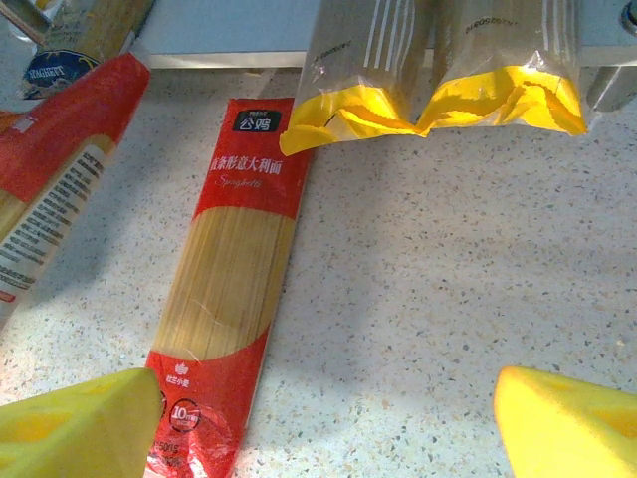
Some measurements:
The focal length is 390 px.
distance to the spot at (229, 327) minus distance to the spot at (11, 206): 2 in
the spot at (402, 341) depth value: 10 in
the spot at (181, 197) distance from viewpoint: 13 in
less depth (the spot at (141, 417) vs the spot at (130, 233)): The spot at (141, 417)
distance from the spot at (130, 233) to the spot at (118, 25): 7 in
